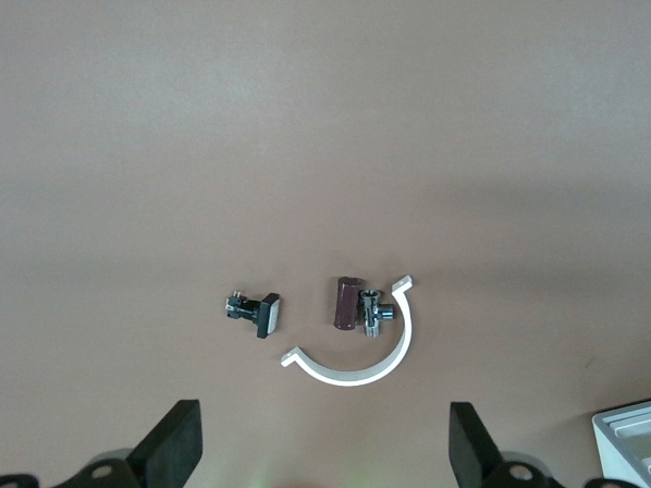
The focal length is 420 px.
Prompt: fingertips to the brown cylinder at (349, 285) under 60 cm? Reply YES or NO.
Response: YES

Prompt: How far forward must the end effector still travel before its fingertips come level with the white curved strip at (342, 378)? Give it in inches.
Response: 15.0 in

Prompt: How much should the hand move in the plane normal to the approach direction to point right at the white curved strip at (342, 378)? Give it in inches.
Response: 0.1 in to the left, 4.7 in down

